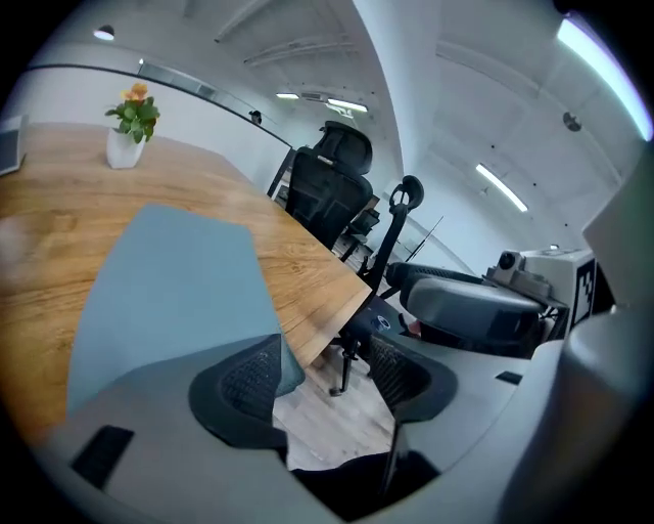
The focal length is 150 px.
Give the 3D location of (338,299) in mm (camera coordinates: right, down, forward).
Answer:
(19, 63, 248)

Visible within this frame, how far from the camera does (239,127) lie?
2.027ft

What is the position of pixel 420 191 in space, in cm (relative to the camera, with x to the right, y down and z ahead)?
(40.4, -29.9, 57.6)

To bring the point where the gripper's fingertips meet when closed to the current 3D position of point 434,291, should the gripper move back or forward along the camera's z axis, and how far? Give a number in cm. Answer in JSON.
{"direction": "back", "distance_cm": 3.9}

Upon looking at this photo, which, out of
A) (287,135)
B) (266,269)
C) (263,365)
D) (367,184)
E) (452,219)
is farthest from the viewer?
(287,135)

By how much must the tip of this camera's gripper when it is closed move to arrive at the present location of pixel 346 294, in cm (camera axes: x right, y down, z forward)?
(2.8, 0.7, 16.7)

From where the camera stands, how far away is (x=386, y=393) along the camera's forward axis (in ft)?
0.213

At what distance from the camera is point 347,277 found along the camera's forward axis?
13.35 inches

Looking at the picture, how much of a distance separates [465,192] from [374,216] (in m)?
2.435

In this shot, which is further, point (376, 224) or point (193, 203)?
point (376, 224)

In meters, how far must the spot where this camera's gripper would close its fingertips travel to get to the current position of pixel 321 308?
0.097

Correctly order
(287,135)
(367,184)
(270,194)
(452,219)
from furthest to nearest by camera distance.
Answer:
(287,135)
(452,219)
(270,194)
(367,184)

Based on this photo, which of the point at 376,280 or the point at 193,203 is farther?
the point at 376,280

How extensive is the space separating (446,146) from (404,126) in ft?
6.120

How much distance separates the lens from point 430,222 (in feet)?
11.083

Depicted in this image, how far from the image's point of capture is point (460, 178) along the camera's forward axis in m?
2.844

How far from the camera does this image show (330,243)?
0.890 metres

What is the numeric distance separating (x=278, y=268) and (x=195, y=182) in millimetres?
291

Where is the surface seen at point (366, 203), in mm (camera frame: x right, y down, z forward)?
(183, -270, 683)

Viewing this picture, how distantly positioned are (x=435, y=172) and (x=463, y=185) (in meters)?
0.772

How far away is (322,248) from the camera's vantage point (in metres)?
0.388

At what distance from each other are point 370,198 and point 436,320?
0.693 meters

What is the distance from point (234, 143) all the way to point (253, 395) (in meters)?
1.067

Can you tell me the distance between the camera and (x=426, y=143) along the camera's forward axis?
278.5cm

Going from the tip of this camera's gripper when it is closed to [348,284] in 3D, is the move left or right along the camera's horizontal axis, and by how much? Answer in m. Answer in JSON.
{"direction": "right", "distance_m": 0.037}

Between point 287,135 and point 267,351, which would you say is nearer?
point 267,351

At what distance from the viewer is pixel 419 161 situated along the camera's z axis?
3.236m
